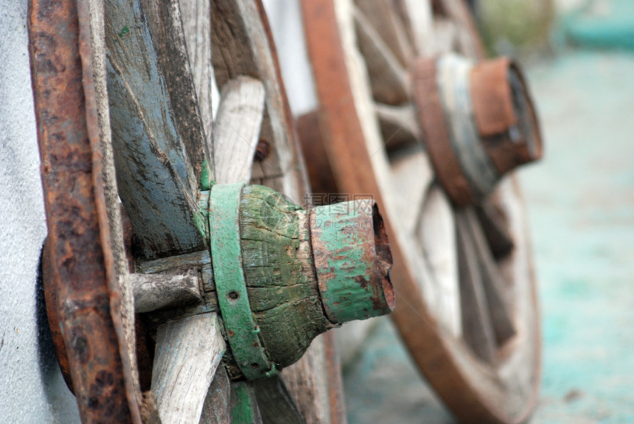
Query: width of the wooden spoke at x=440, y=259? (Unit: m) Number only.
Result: 0.05
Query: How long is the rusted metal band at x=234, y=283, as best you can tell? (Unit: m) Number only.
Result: 0.19
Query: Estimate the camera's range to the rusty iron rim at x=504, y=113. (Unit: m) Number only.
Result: 1.31
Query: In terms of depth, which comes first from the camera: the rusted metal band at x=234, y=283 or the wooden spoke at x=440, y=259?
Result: rusted metal band
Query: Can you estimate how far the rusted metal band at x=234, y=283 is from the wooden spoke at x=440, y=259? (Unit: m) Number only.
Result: 0.54
